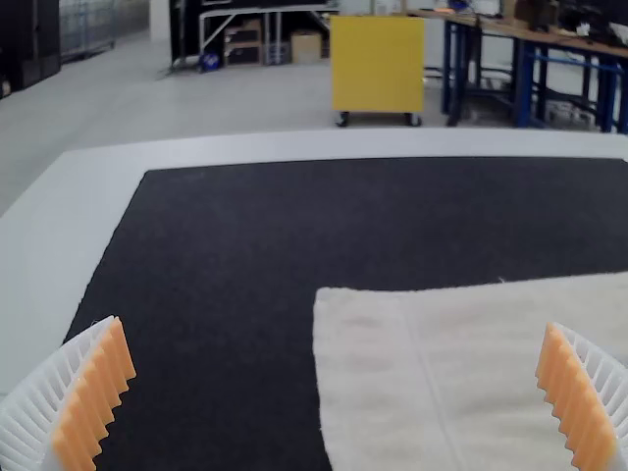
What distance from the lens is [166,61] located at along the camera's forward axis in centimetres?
696.4

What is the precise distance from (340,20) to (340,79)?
1.533 ft

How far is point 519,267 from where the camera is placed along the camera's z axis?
56.9cm

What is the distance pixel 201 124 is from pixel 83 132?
1.077 meters

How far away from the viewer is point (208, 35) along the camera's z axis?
20.920 ft

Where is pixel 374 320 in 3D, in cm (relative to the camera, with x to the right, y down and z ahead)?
(3.2, 6.7, 48.4)

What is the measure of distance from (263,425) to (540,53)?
360.8cm

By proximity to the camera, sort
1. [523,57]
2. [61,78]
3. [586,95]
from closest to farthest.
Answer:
[523,57] < [586,95] < [61,78]

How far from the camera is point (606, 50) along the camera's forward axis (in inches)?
109.27

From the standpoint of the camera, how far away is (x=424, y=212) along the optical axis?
698 mm

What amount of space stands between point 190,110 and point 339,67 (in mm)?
1446

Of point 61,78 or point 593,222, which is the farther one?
point 61,78

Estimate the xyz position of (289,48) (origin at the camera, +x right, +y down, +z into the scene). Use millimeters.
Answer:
(-628, -2543, 6584)

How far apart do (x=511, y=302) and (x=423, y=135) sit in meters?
0.589

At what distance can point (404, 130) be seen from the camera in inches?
41.69

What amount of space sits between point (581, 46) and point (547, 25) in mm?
260

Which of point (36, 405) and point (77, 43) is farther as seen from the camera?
point (77, 43)

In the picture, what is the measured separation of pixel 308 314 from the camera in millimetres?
492

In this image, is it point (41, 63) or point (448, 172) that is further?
point (41, 63)

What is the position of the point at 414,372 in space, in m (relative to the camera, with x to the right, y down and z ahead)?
(0.061, 0.101, 0.419)

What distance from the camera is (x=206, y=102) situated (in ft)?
15.376

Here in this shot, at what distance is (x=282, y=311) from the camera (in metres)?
0.496

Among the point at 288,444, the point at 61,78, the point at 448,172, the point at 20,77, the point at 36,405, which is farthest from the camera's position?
the point at 61,78
